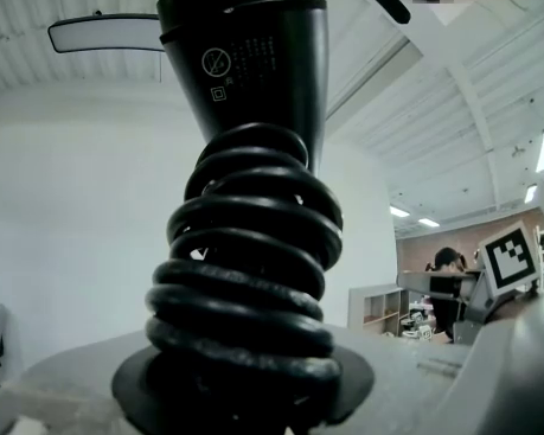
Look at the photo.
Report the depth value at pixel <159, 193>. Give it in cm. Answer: Somewhere near 89.9 centimetres.
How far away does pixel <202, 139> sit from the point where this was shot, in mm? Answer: The camera is 1102 millimetres from pixel <202, 139>.
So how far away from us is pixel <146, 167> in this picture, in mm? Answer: About 889 millimetres from the camera.
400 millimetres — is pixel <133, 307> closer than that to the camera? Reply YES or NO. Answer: NO
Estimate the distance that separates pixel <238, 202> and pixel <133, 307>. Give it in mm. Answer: That's roughly 1053 millimetres.
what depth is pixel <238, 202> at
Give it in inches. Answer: Estimated at 2.7 inches.
